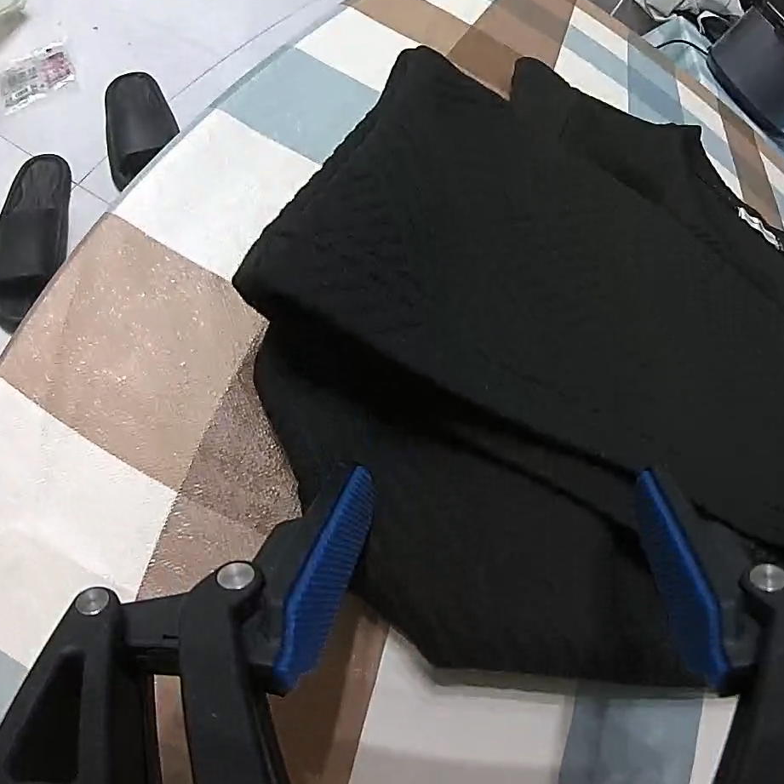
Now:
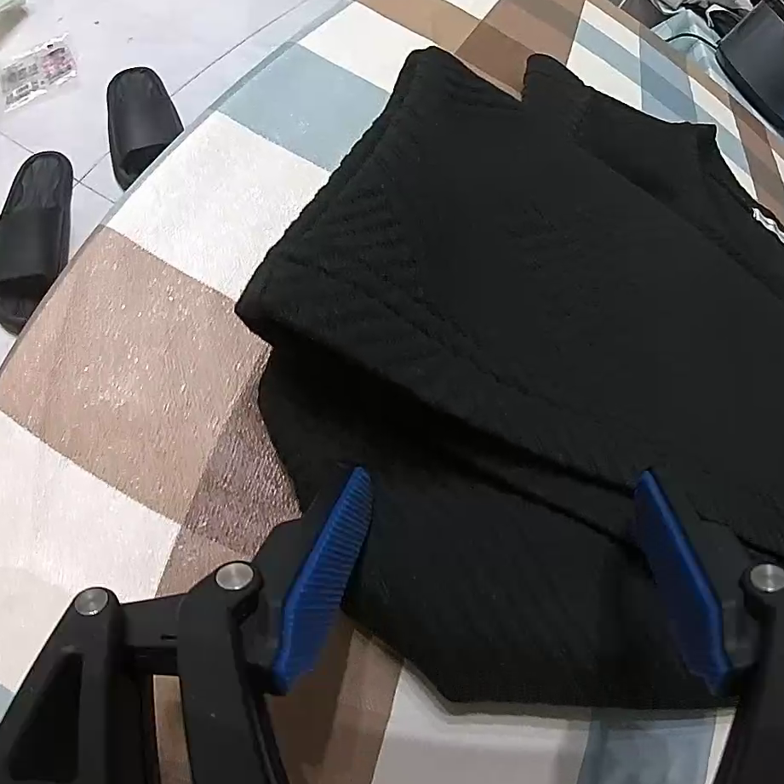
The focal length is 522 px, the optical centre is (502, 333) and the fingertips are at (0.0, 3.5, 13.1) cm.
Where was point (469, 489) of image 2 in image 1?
[463, 466]
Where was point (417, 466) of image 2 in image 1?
[410, 438]
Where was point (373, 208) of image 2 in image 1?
[363, 191]
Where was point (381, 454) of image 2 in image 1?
[375, 429]
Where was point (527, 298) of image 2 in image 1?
[512, 277]
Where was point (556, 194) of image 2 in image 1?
[541, 183]
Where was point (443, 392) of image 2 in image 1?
[430, 362]
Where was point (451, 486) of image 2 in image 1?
[445, 462]
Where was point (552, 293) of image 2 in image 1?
[536, 273]
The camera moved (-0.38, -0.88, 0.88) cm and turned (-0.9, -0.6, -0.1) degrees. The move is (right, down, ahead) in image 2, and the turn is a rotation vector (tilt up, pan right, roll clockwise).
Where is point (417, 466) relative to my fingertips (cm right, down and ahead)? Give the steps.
Match in image 1: (410, 438)
Lens distortion: small
With the camera's turn undone = (410, 438) rotated by (0.9, 0.6, 0.1) degrees = (416, 429)
Disparity in y = 429 - 466 = -37 px
Pixels from centre = 429 - 333 = 96 px
Depth = (focal length * move down - pixels from centre * move ahead) / disparity = (522 * (-0.88) - 96 * 0.88) / (-37) = (-459.36 - 84.48) / (-37) = -543.84 / (-37) = 14.7 cm
Right of the camera: about -2.5 cm
Down from the camera: about 3.9 cm
From the fingertips = (right, down, depth) - fingertips = (-2.5, 3.9, 14.7) - (0.0, 3.5, 13.1) = (-2.5, 0.4, 1.6) cm
Between the fingers? no
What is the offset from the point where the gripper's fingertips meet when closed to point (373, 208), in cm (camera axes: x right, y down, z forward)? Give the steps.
Match in image 1: (363, 191)
Lens distortion: too large to triangulate
Depth by eye: about 14.5 cm
Right of the camera: about -3.7 cm
Down from the camera: about -3.6 cm
From the fingertips = (right, down, depth) - fingertips = (-3.7, -3.6, 14.5) - (0.0, 3.5, 13.1) = (-3.7, -7.1, 1.4) cm
Between the fingers? no
